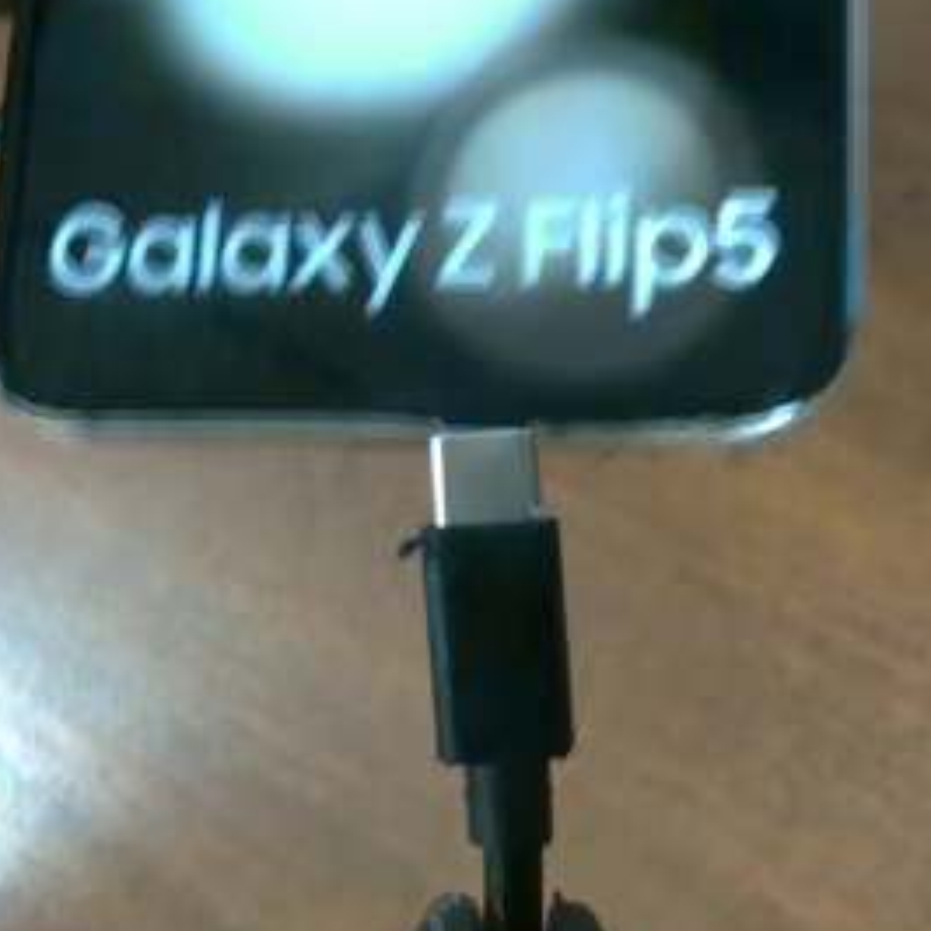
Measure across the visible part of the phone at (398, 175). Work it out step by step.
Physical size ≈ 6.5 cm
Opposite edges: (1, 175), (862, 175)
Apparent size = 862 − 1 = 861 px
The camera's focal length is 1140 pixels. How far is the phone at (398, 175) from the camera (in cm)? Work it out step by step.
Distance from the camera = focal length × physical size ÷ apparent size = 1140 × 6.5 ÷ 861 = 8.6 cm
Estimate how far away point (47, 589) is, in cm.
35.0
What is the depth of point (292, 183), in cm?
8.4
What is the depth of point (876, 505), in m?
0.30
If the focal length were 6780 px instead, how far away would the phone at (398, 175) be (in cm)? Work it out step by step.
Distance from the camera = focal length × physical size ÷ apparent size = 6780 × 6.5 ÷ 861 = 51.2 cm
